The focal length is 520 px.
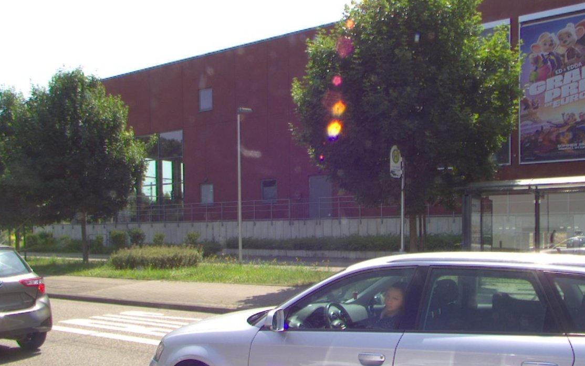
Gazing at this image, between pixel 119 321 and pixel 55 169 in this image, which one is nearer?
pixel 119 321

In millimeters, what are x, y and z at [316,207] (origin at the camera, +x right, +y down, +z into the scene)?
(1376, 1341, 28949)

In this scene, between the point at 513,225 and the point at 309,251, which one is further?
the point at 309,251

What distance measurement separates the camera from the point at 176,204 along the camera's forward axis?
32.2m

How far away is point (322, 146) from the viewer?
14346 millimetres

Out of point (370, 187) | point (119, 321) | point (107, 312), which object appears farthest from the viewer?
point (370, 187)

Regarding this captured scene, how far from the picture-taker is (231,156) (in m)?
32.3

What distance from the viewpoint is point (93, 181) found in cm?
2140

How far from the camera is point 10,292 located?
6.64 meters

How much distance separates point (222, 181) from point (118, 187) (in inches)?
423

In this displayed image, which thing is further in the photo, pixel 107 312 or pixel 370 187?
pixel 370 187

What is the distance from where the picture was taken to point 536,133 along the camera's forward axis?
23.0 meters

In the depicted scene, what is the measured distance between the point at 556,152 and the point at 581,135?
3.63 ft

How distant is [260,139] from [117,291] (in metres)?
18.2

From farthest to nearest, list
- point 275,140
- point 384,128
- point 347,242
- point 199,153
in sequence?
point 199,153 → point 275,140 → point 347,242 → point 384,128

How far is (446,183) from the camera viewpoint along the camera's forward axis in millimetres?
12556

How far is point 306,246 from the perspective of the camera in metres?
25.7

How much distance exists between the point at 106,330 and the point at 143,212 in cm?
2951

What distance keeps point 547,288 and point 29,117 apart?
22.8 m

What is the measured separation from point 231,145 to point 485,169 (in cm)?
2155

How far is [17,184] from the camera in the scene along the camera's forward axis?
840 inches

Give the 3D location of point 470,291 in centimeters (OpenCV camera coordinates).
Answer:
(142, 83, 404)

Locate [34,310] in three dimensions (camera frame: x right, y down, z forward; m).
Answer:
(-3.40, 1.62, 6.72)
